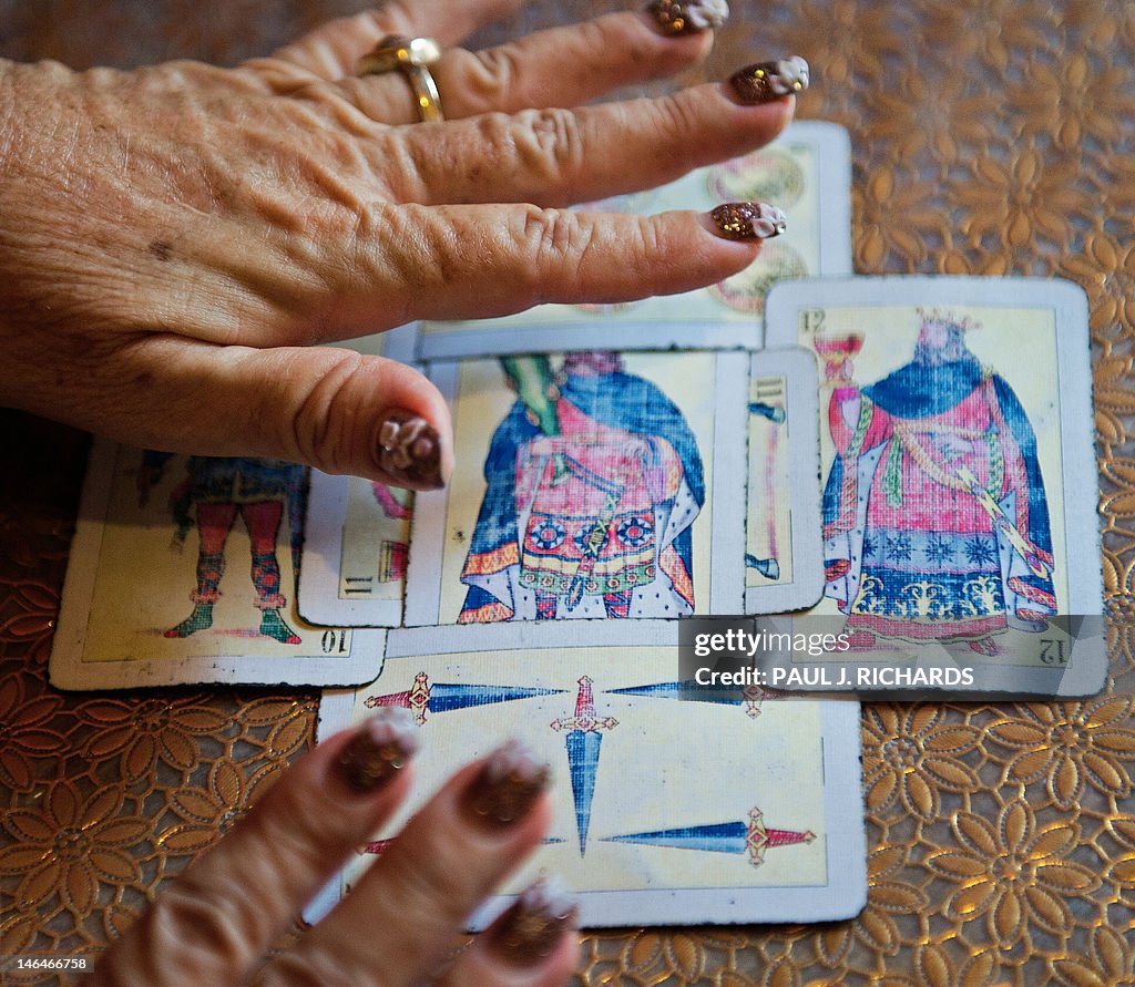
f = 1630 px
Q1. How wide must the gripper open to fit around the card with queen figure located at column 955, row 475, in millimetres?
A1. 51 millimetres

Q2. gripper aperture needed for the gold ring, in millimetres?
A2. 20 millimetres

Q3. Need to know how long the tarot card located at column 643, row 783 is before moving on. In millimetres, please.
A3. 95 millimetres

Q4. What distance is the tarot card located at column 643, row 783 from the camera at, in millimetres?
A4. 275 millimetres

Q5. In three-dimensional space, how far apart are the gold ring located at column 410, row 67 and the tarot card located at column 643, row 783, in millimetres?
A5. 154 millimetres

